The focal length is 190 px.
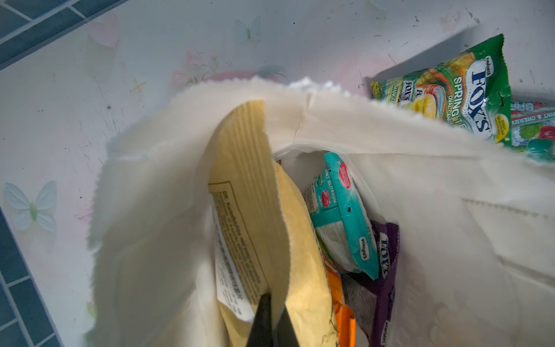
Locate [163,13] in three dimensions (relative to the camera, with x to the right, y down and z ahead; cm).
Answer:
(-16.8, -25.8, 30.6)

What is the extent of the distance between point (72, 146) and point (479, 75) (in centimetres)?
61.8

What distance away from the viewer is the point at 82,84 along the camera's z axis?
1.075 feet

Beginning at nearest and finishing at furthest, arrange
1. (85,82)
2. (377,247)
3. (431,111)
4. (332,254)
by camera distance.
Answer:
(377,247), (332,254), (431,111), (85,82)

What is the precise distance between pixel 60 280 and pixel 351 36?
64.3 cm

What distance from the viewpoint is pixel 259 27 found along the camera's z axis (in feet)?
0.97

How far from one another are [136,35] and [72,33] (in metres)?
0.11

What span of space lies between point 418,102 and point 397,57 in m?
0.08

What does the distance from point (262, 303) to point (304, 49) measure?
0.33m

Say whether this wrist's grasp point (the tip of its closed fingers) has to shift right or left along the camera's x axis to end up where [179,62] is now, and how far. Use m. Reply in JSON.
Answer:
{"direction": "left", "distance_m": 0.143}

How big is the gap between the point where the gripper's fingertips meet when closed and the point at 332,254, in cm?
15.5

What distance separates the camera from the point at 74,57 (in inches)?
12.77

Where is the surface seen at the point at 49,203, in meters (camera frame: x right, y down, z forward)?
(-0.402, 0.022, 0.354)

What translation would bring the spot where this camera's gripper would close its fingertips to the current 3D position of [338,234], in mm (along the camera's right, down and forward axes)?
(78, -3, 127)

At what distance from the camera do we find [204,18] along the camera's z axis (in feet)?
0.99

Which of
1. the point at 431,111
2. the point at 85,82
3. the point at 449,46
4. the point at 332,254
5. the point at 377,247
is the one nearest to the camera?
the point at 377,247

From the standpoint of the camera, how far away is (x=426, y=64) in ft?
0.93

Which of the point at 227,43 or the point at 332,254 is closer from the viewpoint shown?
the point at 332,254

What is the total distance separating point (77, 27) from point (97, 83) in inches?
3.65

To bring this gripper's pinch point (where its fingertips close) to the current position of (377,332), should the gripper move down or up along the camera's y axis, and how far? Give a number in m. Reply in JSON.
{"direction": "down", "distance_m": 0.080}

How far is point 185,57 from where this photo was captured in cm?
30.9

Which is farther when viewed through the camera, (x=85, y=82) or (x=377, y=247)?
(x=85, y=82)

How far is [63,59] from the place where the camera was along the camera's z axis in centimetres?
32.6

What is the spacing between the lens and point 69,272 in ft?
1.20

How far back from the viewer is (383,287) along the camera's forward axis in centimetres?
19.3

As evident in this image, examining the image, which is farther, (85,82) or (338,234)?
(85,82)

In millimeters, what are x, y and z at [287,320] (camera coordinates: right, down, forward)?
(7, 46, 74)
